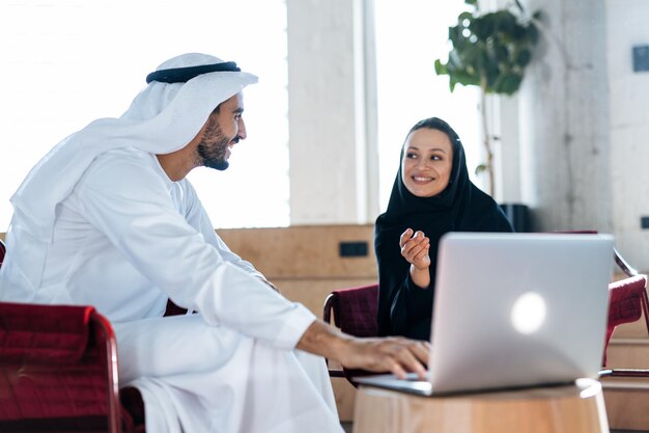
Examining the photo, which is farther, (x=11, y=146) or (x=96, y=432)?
(x=11, y=146)

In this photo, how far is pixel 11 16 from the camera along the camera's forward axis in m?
6.08

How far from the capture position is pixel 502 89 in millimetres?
5539

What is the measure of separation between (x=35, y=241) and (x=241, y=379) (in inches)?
26.2

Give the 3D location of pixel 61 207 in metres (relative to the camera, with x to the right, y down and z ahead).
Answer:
(-0.66, -0.02, 2.41)

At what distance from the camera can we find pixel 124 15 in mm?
6039

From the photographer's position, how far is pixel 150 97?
2576mm

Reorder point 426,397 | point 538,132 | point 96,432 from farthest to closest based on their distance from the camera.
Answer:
point 538,132 → point 96,432 → point 426,397

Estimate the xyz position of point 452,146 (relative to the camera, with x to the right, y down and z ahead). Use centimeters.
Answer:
(44, -24, 329)

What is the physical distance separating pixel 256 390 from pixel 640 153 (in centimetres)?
367

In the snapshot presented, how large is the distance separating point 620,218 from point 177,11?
9.72 ft

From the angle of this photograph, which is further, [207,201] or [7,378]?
[207,201]

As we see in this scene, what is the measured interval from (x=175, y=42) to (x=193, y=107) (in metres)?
3.59

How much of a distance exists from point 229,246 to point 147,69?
1.60 meters

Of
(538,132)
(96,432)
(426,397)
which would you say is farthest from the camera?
(538,132)

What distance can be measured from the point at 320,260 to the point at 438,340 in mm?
3421

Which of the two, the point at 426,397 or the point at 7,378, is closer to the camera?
the point at 426,397

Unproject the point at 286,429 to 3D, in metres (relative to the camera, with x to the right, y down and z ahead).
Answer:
(-0.09, 0.50, 2.24)

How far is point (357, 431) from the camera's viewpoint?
179cm

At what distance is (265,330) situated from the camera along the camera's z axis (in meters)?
2.12

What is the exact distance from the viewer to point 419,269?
2.94 meters

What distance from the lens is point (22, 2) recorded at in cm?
607

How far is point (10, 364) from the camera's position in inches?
80.8
